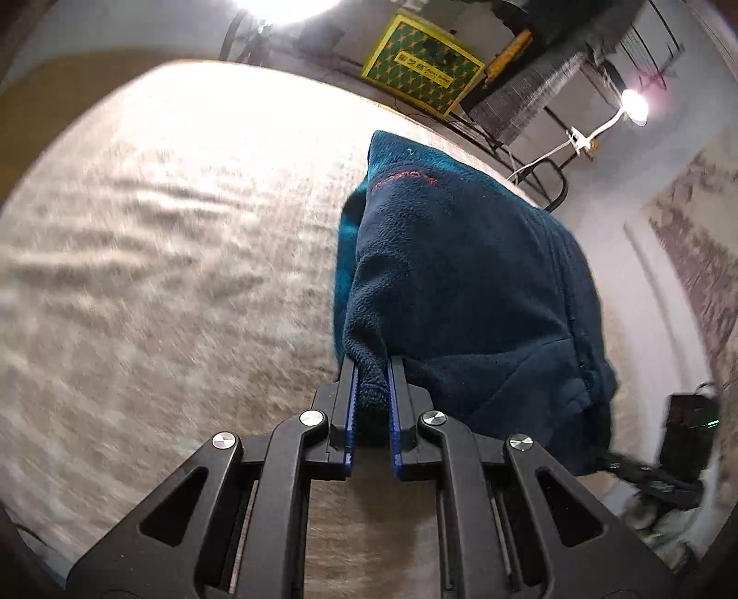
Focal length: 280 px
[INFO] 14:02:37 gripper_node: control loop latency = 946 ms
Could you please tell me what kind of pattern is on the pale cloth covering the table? It has a faint checked pattern.
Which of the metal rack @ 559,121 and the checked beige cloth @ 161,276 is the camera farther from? The metal rack
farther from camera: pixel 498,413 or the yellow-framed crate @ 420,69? The yellow-framed crate @ 420,69
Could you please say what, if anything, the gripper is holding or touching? The gripper's jaws are closed around an edge of the dark blue fleecy fabric.
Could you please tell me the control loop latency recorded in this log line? 946 ms
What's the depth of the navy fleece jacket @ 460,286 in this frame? Roughly 14.7 cm
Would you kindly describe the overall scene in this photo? A wrist or gripper camera looks across a surface covered in a pale cloth, with a folded dark blue fabric item in front of the gripper. In the background there are bright lamps, a yellow and green box, and some dark metal frames. Part of another dark device is visible at the lower right.
